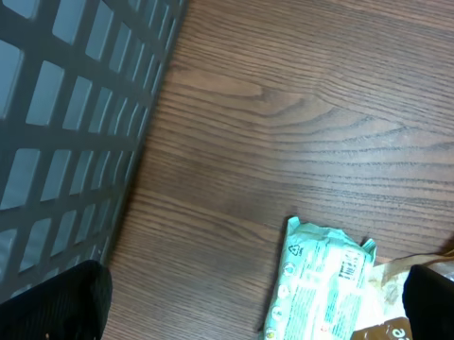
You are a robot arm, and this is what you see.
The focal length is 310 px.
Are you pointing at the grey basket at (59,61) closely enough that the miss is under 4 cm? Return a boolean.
False
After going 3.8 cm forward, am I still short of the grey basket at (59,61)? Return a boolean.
True
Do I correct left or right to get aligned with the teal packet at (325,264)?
right
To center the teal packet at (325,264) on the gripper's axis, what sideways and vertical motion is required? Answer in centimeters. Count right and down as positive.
(6.2, 11.2)
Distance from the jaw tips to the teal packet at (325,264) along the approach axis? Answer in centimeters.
12.6
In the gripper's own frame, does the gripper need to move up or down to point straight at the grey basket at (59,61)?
up
